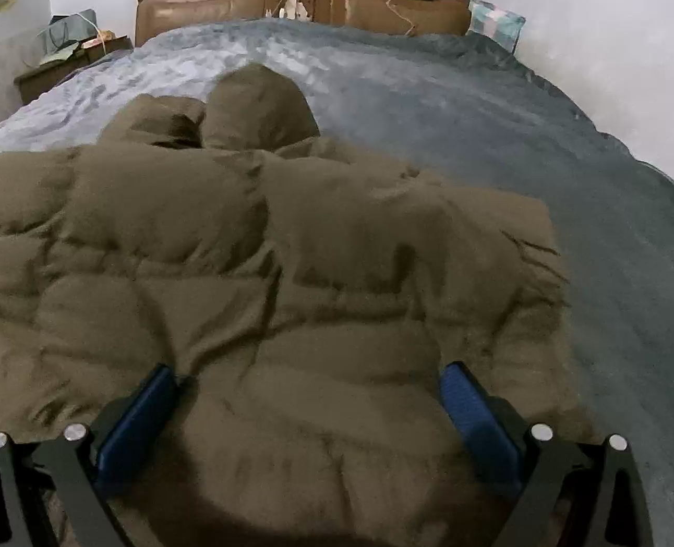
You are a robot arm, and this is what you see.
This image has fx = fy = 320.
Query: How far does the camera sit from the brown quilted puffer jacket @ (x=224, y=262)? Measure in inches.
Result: Approximately 5 in.
